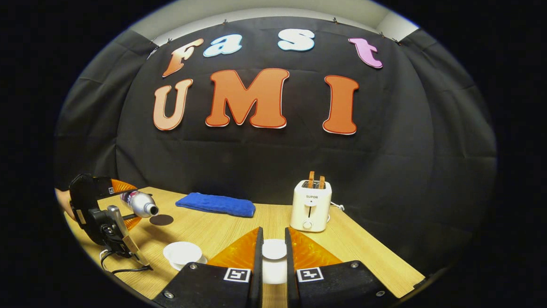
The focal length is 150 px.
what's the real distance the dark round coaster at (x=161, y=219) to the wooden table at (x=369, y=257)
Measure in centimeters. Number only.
67.3

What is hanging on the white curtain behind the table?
The curtain is black rather than white, and large colourful letters are displayed on it.

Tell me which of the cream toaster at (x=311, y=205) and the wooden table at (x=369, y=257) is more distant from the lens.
cream toaster

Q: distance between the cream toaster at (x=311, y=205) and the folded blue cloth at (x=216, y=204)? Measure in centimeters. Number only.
39.6

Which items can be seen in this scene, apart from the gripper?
The scene contains a toaster, a blue cloth, a dark round disc, a white dish, a wooden table, and large letters on a black backdrop.

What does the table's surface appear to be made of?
Light-coloured wood

